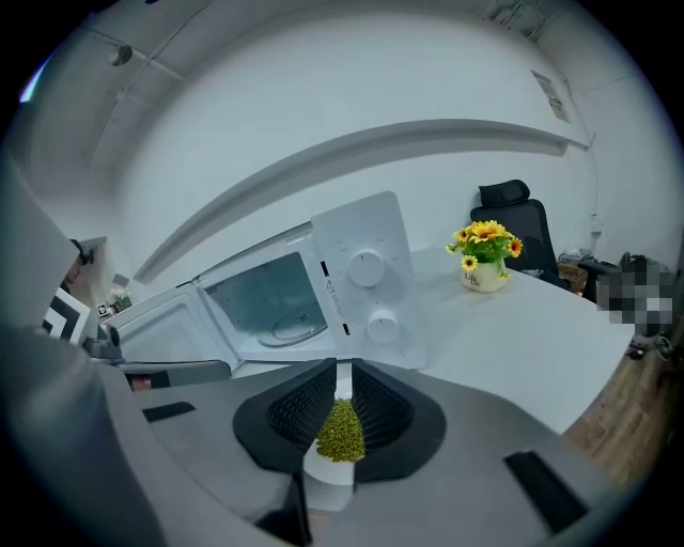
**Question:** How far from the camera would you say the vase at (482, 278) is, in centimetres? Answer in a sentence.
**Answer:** The vase at (482, 278) sits 31.9 centimetres from the camera.

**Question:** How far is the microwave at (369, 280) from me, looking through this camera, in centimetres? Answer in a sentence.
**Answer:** The camera is separated from the microwave at (369, 280) by 16.1 centimetres.

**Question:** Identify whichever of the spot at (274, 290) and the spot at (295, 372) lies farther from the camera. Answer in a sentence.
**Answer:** Of the spot at (274, 290) and the spot at (295, 372), the one with the larger depth is the spot at (274, 290).

